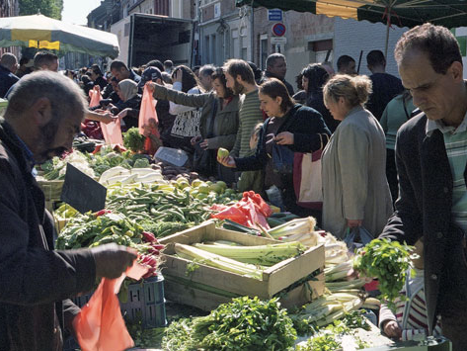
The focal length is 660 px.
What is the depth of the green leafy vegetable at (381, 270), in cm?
256.8
